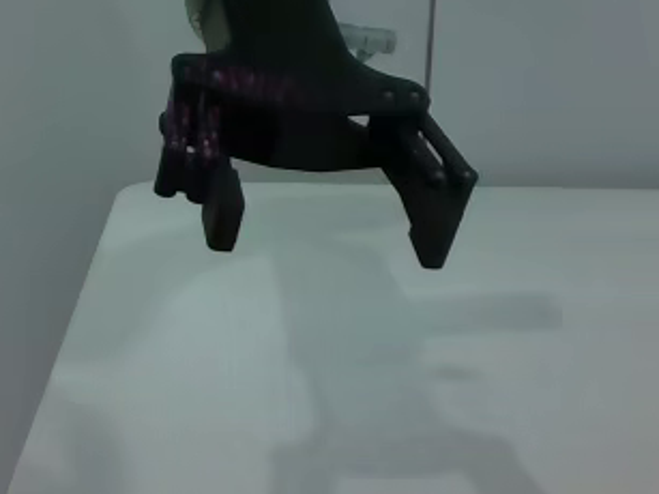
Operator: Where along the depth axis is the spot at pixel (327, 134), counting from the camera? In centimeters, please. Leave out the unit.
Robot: 46.3
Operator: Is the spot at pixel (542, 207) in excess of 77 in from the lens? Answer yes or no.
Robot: no
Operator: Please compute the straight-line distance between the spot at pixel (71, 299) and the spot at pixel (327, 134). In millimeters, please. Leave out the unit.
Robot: 415
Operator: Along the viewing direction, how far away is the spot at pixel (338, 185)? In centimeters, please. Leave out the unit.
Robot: 80.9
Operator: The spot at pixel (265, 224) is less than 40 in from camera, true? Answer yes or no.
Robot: yes
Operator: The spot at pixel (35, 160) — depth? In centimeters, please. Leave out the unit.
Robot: 79.4
